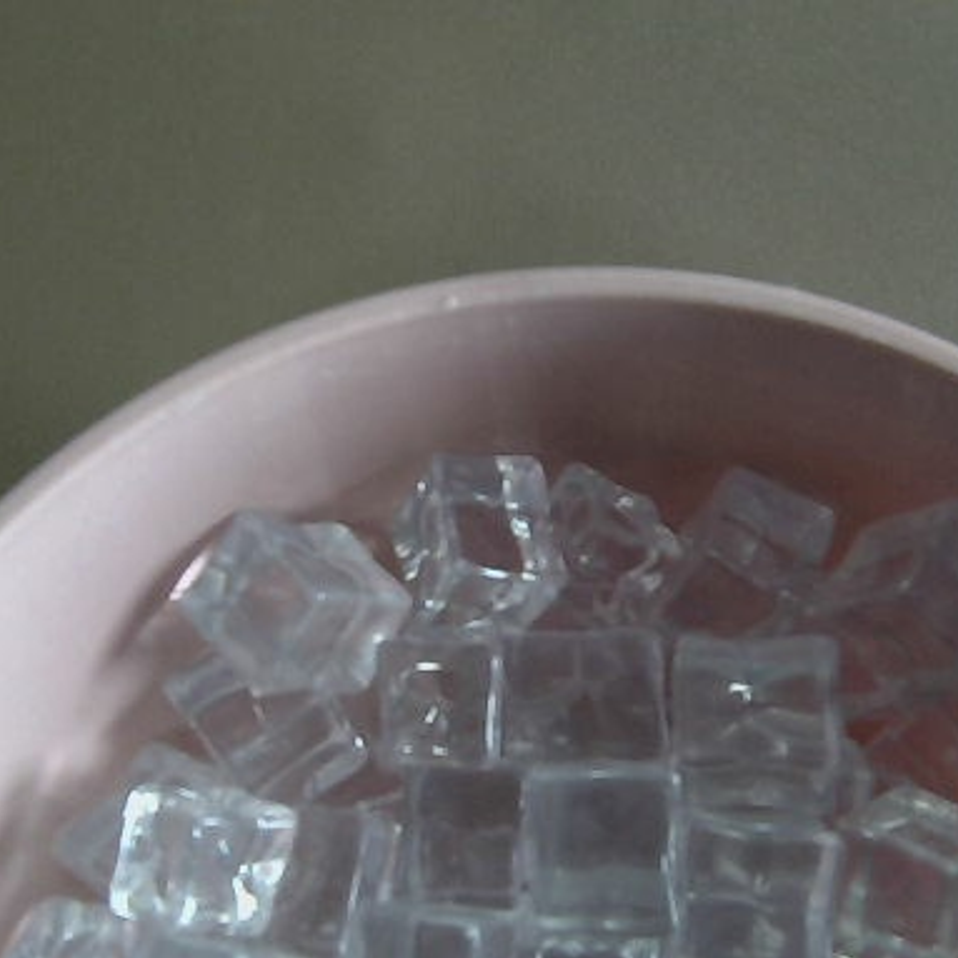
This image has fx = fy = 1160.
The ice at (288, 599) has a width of 3.0 cm.
